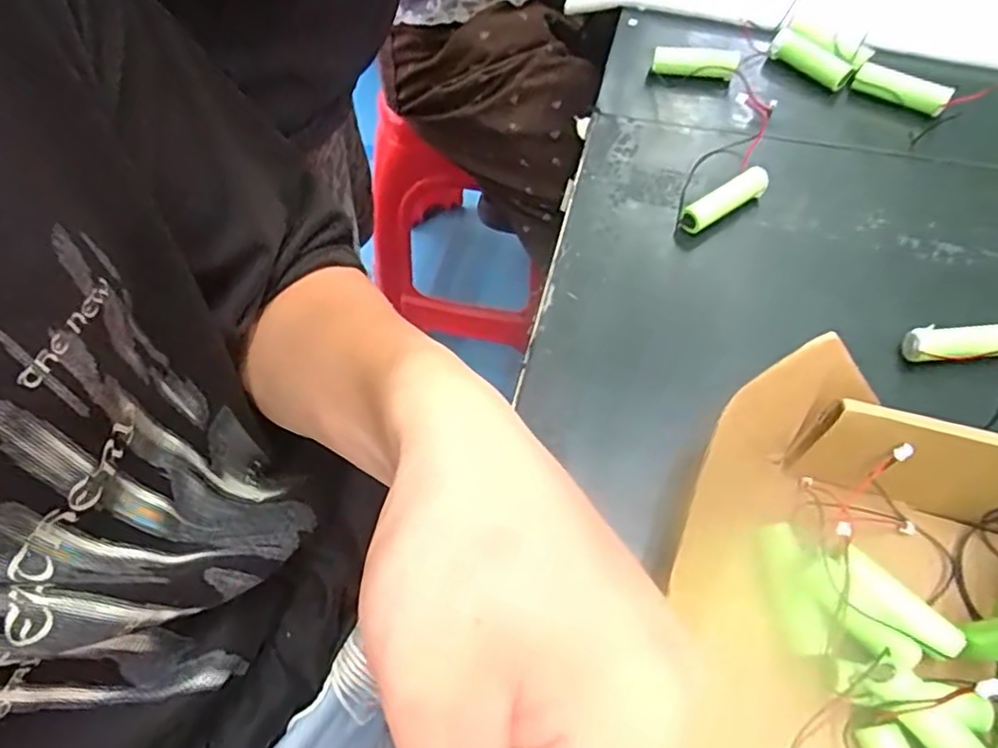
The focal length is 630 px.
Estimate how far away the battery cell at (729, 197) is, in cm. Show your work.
Endpoints: (678, 229), (768, 175)
Real size ≈ 5.7 cm
Size in the image = √((768 - 678)² + (229 - 175)²) = 105 px
Distance = focal length × real size / size in the image = 630 × 5.7 / 105 = 34.2 cm
